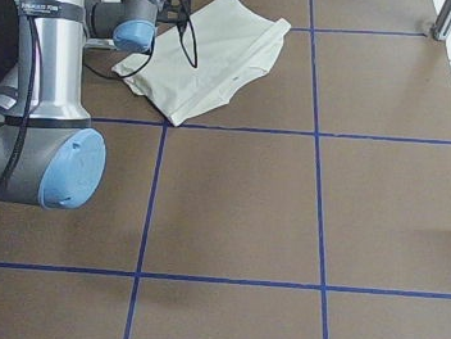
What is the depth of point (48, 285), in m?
1.00
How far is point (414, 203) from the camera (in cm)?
111.9
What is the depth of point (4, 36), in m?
1.26
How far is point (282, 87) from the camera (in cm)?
132.2
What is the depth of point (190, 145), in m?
1.21
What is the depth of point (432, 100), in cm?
129.9
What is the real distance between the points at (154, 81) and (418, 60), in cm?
77.0
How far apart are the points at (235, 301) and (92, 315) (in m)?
0.29
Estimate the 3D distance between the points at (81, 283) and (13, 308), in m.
0.14
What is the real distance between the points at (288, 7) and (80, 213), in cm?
90.9
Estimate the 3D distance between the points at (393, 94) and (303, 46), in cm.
29.9
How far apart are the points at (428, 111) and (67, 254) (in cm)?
98.2
